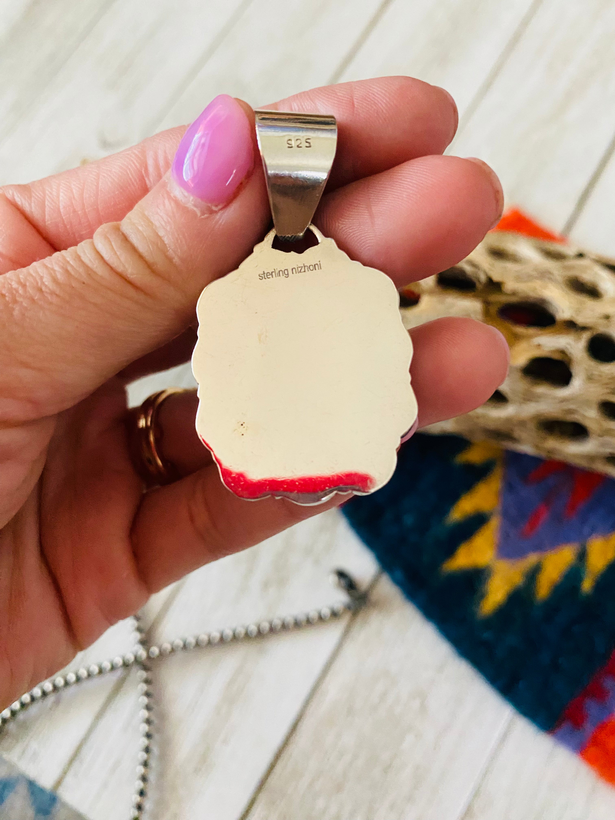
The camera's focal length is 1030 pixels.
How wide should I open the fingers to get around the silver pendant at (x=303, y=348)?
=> 1.1 inches.
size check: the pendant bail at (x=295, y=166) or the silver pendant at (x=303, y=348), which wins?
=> The silver pendant.
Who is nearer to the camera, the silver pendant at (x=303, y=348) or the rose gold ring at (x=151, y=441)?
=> The silver pendant.
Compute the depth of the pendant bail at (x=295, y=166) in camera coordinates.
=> 5.1 inches.
